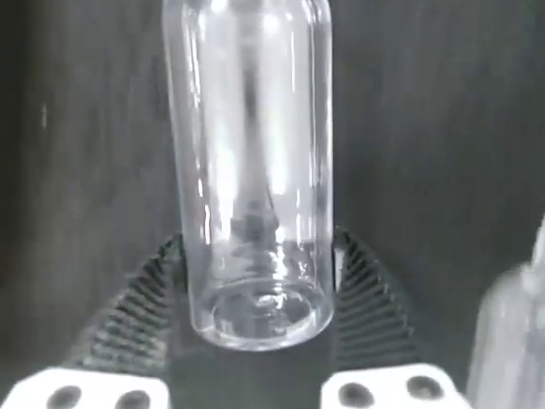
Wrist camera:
Q1. Which one is more in the foreground, the point at (435, 13) or the point at (97, 267)?
A1. The point at (435, 13)

Q2. If I'm looking through this camera, how far away is the topless bottle near (247, 141)? (Unit: centimetres) Roughly is fine.
A2. Approximately 13 centimeters

Q3. If I'm looking through this camera, how far away is the point at (181, 85)? (Unit: centimetres) Roughly is fine.
A3. Approximately 13 centimeters

Q4. What's the camera's distance to the point at (172, 109)? (Unit: centimetres) Roughly is fine.
A4. Approximately 13 centimeters

